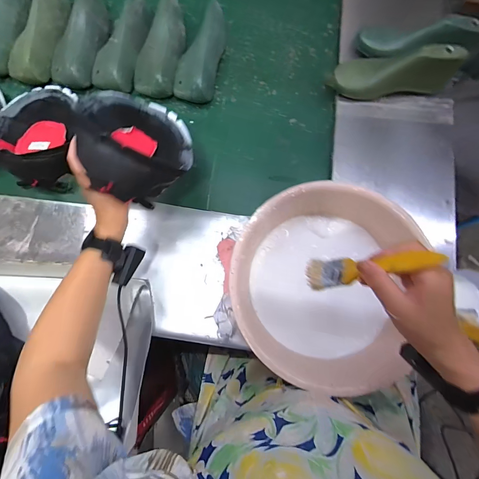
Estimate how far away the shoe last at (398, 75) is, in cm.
57.2
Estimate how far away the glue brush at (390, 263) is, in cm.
32.9
